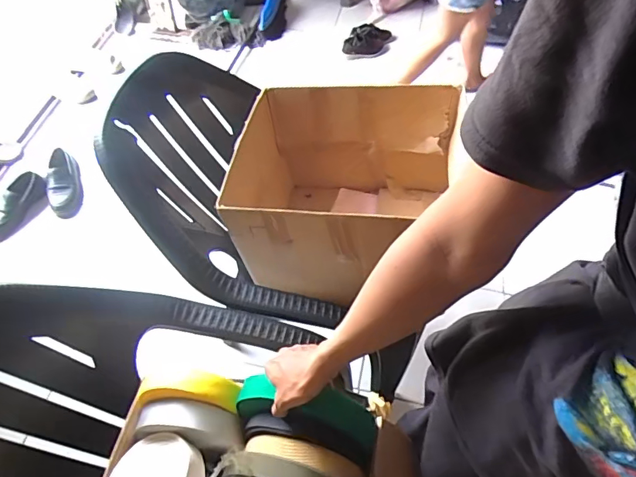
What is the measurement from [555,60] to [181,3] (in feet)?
6.483

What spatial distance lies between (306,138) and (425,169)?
29.4 centimetres

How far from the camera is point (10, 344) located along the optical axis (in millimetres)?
678

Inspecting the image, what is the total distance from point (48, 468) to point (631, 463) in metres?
0.776

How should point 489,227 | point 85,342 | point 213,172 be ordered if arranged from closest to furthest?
point 489,227
point 85,342
point 213,172

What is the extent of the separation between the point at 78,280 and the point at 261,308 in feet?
3.198

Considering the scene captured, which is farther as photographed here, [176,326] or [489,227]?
[176,326]

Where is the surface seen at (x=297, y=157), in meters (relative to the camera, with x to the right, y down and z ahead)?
(-0.049, -0.194, 1.124)

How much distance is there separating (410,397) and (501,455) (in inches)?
34.00

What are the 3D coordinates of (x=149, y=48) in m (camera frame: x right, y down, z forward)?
(-0.682, -0.771, 1.890)

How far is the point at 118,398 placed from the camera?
812mm

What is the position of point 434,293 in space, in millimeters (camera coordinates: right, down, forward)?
(97, 46, 388)

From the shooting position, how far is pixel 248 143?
3.497 ft

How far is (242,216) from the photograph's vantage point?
857mm

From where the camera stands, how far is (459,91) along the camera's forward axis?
956 mm

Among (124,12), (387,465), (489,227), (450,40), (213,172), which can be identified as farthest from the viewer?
(124,12)

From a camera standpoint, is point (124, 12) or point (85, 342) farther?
point (124, 12)

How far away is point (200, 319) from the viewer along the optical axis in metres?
0.857

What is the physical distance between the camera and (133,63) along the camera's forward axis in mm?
1883

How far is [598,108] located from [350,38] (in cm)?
200.0

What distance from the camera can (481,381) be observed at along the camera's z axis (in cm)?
41.8

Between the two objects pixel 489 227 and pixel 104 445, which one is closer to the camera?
pixel 489 227

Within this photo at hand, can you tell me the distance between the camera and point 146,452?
2.166 ft
